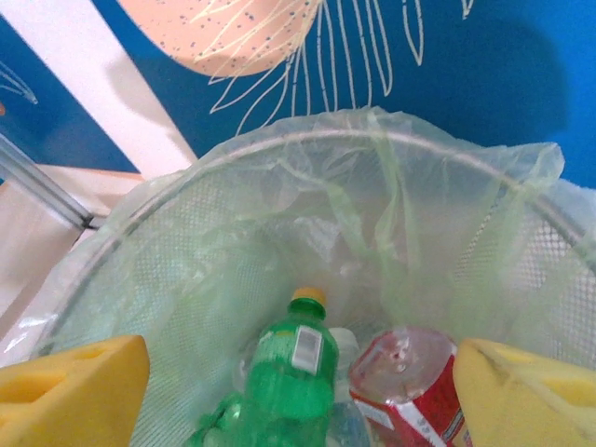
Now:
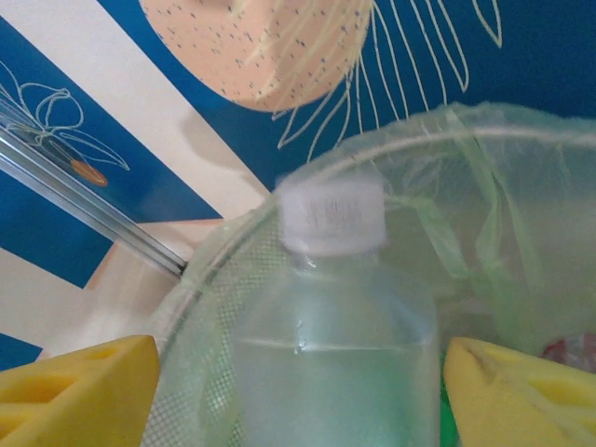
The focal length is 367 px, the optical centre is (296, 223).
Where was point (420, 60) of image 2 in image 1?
[354, 60]
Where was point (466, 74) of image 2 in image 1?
[390, 81]
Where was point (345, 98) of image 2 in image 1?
[282, 79]
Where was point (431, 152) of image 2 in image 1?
[350, 144]
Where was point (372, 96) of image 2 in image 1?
[307, 83]
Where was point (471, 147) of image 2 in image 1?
[383, 147]
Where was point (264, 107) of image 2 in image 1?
[203, 70]
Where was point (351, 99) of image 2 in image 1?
[288, 81]
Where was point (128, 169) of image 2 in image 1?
[35, 101]
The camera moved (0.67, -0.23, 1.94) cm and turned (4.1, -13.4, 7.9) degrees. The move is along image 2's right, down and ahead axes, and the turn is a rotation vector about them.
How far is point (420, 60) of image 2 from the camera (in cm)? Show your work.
In image 1: (354, 60)
Lens distortion: small
With the camera's turn undone = (354, 60) rotated by (-4.1, 13.4, -7.9) degrees = (421, 69)
Parallax in y = 69 − 60 = 9 px, too small to triangulate
Estimated depth ≈ 23.0 cm
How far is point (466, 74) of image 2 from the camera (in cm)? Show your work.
In image 1: (390, 81)
Lens distortion: small
With the camera's turn undone = (390, 81) rotated by (-4.1, 13.4, -7.9) degrees = (464, 82)
Parallax in y = 82 − 74 = 8 px, too small to triangulate
Estimated depth ≈ 22.7 cm
